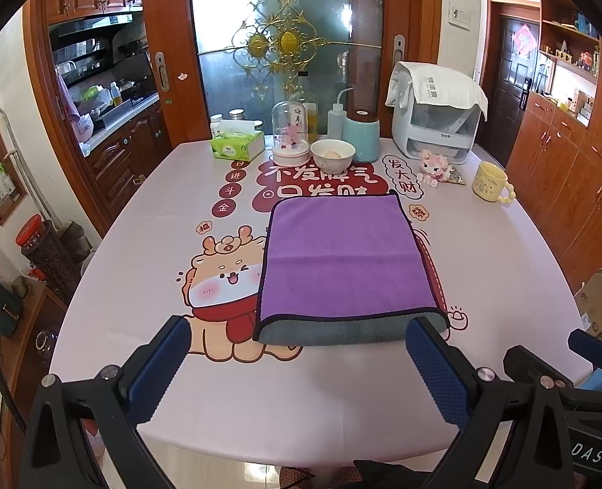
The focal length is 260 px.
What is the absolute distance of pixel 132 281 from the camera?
41.7 cm

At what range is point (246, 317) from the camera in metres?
0.375

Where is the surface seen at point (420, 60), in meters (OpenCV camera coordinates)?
(0.393, -0.596, 0.604)

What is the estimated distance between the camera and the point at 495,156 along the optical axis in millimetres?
2423

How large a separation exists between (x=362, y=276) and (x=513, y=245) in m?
0.422

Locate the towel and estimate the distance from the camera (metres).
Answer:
(339, 251), 0.457 metres

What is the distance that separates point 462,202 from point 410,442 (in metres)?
0.571

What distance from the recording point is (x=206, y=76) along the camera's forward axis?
2.282 ft

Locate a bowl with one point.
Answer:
(333,156)

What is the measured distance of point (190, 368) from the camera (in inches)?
12.38

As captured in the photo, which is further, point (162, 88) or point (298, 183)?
point (162, 88)

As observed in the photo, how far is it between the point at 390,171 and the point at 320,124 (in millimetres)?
286

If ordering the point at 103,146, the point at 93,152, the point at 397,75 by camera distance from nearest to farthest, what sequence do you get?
the point at 397,75
the point at 93,152
the point at 103,146

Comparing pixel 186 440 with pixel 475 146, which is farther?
pixel 475 146

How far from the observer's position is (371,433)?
0.828 feet

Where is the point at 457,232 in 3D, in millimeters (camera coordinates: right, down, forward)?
(350, -27, 494)

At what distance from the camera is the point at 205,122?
79.9 centimetres

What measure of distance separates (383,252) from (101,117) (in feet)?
5.873

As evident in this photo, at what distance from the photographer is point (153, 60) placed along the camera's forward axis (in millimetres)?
626

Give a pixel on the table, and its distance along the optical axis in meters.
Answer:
(484,255), 0.446 meters

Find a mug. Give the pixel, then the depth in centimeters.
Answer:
(491,181), 52.9 centimeters
